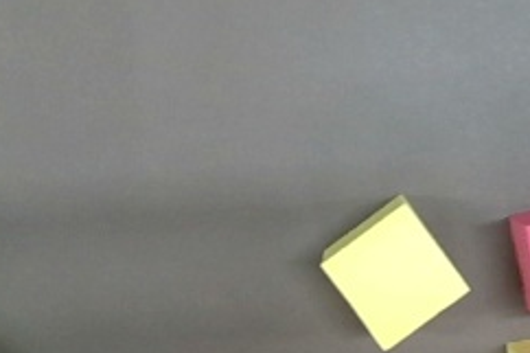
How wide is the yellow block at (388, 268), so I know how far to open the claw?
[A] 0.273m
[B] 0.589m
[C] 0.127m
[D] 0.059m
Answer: [D] 0.059m
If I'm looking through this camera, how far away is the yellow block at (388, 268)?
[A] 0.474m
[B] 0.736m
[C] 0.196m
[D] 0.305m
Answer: [A] 0.474m
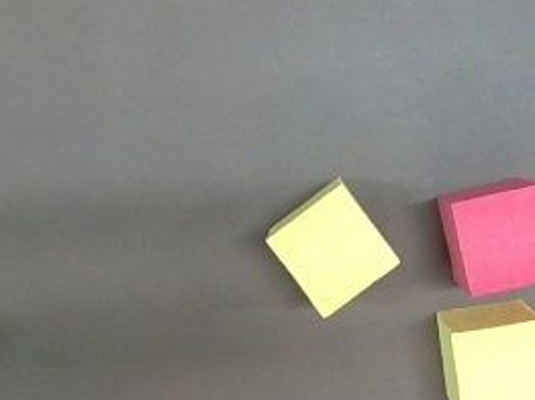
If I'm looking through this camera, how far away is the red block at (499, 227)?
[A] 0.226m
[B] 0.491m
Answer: [B] 0.491m
